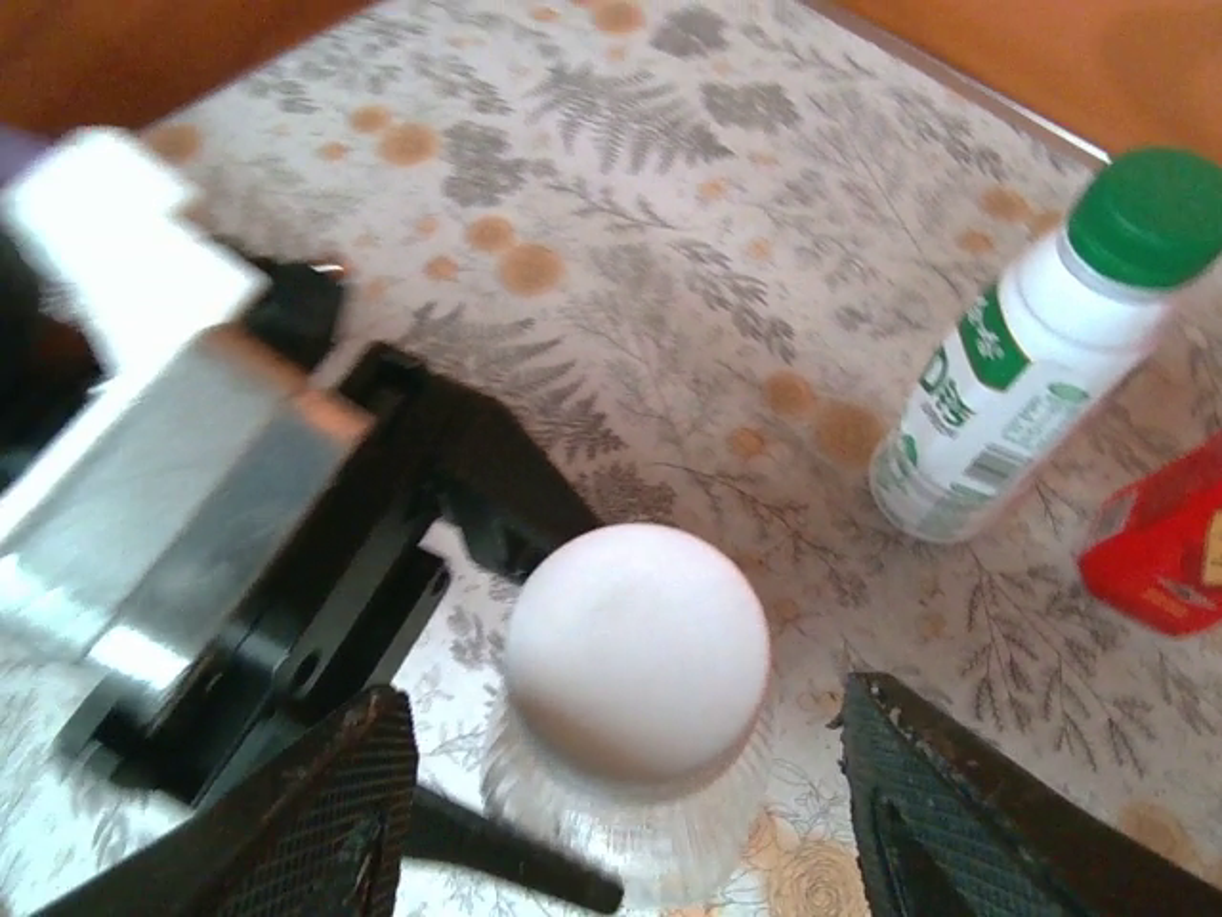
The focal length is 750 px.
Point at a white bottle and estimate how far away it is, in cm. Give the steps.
Pixel: (1075, 314)
Opposite edges: (994, 287), (1107, 392)
Span in pixels = √((1107 − 994)² + (392 − 287)²) = 154 px
Real span ≈ 5.0 cm
Depth = focal length × real span ÷ span in pixels = 750 × 5.0 ÷ 154 = 24.4 cm
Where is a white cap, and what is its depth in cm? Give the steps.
Pixel: (638, 667)
Opposite edges: (505, 654), (768, 654)
Span in pixels = 768 − 505 = 263 px
Real span ≈ 3.7 cm
Depth = focal length × real span ÷ span in pixels = 750 × 3.7 ÷ 263 = 10.6 cm
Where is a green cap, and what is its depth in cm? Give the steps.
Pixel: (1148, 218)
Opposite edges: (1144, 149), (1144, 287)
Span in pixels = 287 − 149 = 138 px
Real span ≈ 4.0 cm
Depth = focal length × real span ÷ span in pixels = 750 × 4.0 ÷ 138 = 21.7 cm
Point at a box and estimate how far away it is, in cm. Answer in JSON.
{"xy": [1152, 558], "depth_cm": 30.9}
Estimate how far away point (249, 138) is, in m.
0.523
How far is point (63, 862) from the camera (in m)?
0.323
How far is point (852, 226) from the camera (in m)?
0.465
